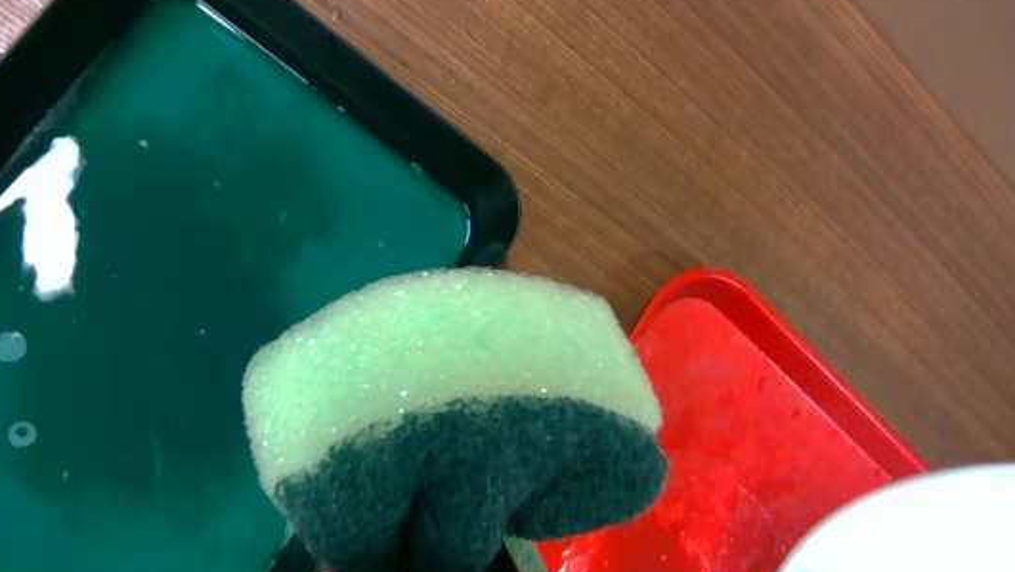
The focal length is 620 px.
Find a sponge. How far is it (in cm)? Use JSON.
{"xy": [453, 410], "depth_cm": 7.3}
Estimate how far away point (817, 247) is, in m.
0.380
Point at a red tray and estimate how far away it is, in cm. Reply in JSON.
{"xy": [777, 444], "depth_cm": 35.8}
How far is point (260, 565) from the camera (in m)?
0.262
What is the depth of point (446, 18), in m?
0.305
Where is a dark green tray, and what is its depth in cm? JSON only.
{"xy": [272, 184], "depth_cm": 27.0}
